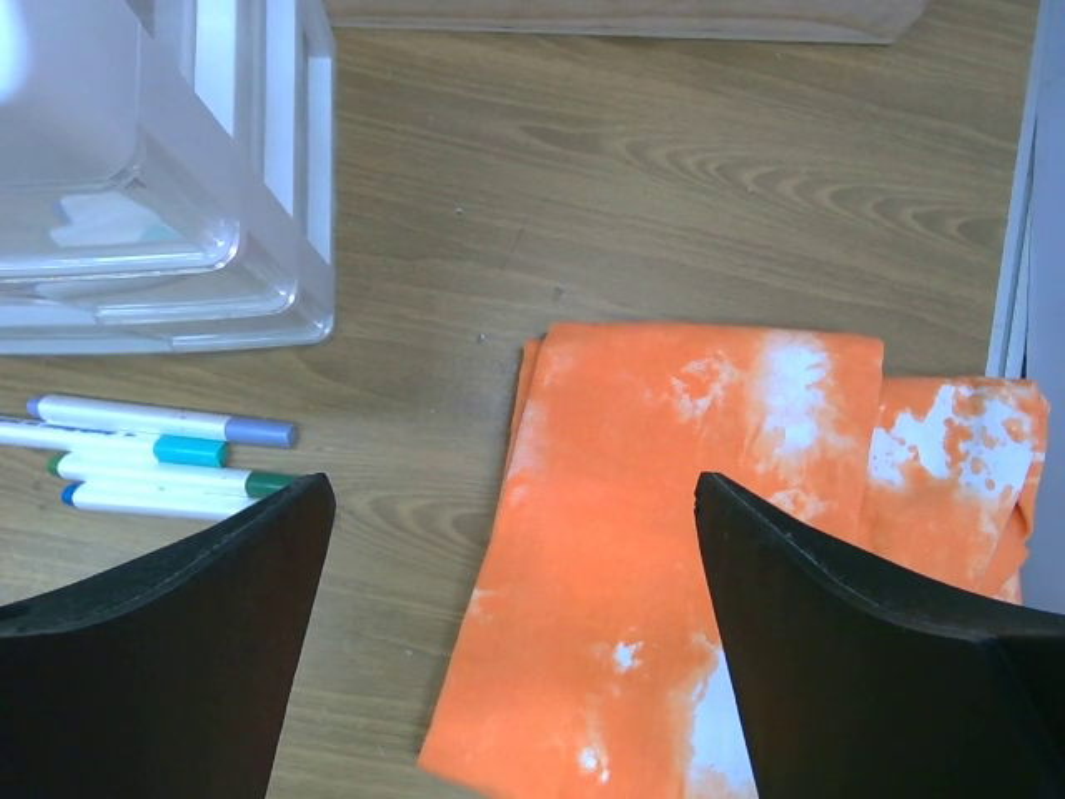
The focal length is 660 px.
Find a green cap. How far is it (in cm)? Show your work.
Pixel: (172, 448)
Endpoints: (153, 448), (226, 454)
Apparent size = sqrt((226 - 153)**2 + (454 - 448)**2) = 73 px
True size ~ 3.3 cm
Distance = focal length * true size / apparent size = 660 * 3.3 / 73 = 29.8 cm
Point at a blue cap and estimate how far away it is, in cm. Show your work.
Pixel: (253, 431)
Endpoints: (224, 429), (296, 435)
Apparent size = sqrt((296 - 224)**2 + (435 - 429)**2) = 72 px
True size ~ 3.4 cm
Distance = focal length * true size / apparent size = 660 * 3.4 / 72 = 31.2 cm
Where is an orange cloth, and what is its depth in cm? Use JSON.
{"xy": [589, 689], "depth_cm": 30.8}
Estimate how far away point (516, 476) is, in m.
0.300
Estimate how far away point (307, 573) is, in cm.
13.3
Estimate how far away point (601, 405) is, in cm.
30.3
